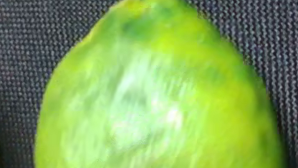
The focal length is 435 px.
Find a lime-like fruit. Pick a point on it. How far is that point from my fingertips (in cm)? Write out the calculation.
Where the fingertips would meet: pixel (161, 163), depth ≈ 12.0 cm
Lime-like fruit: pixel (158, 119), depth ≈ 9.0 cm
Ahead = object depth − fingertip depth = 9.0 − 12.0 = -3.0 cm
Right of the fingertips ≈ -0.1 cm
Down from the fingertips ≈ -1.6 cm
Straight-line distance = √(ahead² + right² + down²) = √((-3.0)² + (-0.1)² + (-1.6)²) = 3.4 cm
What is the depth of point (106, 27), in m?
0.10
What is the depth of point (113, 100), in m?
0.09
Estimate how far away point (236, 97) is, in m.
0.10
